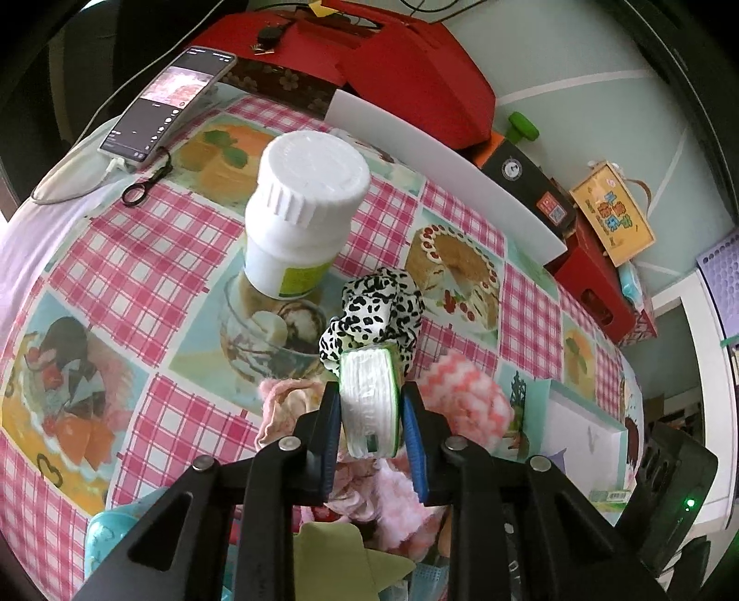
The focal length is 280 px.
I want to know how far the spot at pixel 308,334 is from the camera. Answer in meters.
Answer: That's 0.186 meters.
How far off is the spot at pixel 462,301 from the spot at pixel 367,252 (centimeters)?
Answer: Best guess: 9.7 centimeters.
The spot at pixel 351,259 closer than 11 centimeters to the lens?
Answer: nope
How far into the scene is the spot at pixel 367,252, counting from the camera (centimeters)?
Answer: About 22.9 centimeters.
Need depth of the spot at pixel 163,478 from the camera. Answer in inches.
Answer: Depth: 4.4 inches.
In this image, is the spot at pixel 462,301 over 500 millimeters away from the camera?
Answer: nope
